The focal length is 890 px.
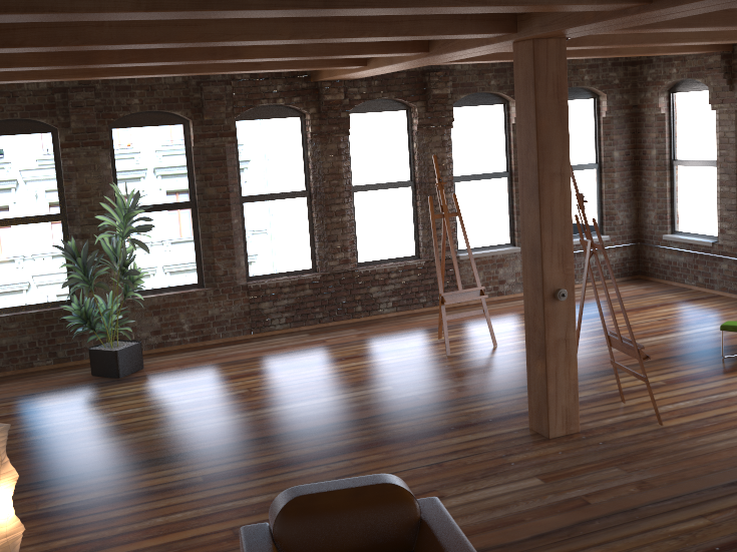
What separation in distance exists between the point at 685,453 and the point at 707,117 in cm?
656

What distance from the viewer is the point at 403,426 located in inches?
296

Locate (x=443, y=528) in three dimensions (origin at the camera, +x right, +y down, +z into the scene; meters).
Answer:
(0.37, 1.23, 4.39)

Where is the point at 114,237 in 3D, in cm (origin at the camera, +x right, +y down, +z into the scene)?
(-289, -44, 1009)

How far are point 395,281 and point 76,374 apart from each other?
414 cm

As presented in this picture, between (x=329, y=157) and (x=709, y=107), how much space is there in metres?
5.08

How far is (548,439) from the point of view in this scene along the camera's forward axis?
702 centimetres

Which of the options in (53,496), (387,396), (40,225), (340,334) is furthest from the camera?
(340,334)

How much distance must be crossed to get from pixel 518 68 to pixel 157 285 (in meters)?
5.66

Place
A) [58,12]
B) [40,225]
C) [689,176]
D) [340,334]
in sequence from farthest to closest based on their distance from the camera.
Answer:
[689,176] → [340,334] → [40,225] → [58,12]

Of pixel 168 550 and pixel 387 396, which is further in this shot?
pixel 387 396

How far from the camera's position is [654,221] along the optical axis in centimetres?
1272

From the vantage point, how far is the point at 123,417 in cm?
825

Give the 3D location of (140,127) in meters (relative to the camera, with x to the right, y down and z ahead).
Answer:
(-2.67, -1.74, 10.36)

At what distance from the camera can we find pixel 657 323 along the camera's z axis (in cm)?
1042

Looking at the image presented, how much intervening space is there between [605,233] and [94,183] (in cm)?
718

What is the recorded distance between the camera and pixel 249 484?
652 cm

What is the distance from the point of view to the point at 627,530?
5.46 metres

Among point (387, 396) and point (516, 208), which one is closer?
point (387, 396)

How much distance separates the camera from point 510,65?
1184 cm

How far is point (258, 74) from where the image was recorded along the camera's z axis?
1058 centimetres

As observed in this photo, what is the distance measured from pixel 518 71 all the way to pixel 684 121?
6.32m

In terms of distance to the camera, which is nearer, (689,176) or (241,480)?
(241,480)
